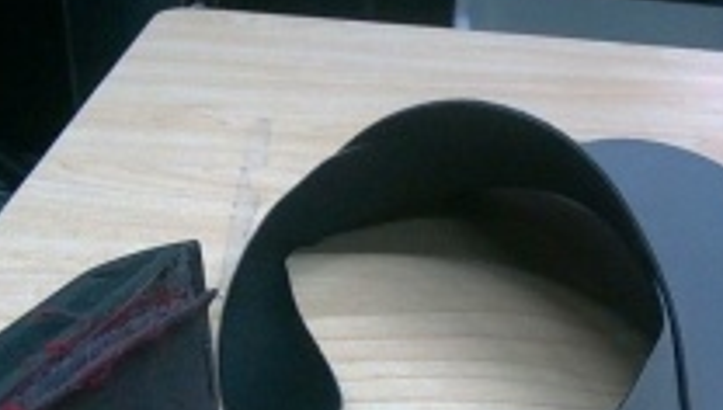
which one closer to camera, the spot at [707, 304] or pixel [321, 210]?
the spot at [707, 304]
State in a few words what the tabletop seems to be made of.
Wood or wood-look laminate
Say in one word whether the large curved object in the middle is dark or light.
Dark
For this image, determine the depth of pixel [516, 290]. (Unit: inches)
Depth: 9.9 in.
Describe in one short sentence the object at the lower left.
It is a dark, angular piece with frayed-looking reddish and purplish strands across it.
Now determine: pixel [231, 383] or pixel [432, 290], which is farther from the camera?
It would be pixel [432, 290].
